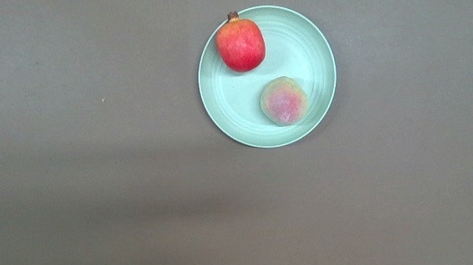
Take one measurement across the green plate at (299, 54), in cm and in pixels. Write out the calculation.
True size ~ 22.8 cm
Edge pixels: (217, 126), (316, 27)
Size in the image = sqrt((316 - 217)**2 + (126 - 27)**2) = 140 px
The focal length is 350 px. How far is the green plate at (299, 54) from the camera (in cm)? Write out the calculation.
Depth = focal length * true size / size in the image = 350 * 22.8 / 140 = 57.0 cm
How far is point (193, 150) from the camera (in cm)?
62.2
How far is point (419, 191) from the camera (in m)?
0.640
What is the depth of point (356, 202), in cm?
64.6
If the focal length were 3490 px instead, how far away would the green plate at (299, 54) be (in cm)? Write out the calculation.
Depth = focal length * true size / size in the image = 3490 * 22.8 / 140 = 568.4 cm
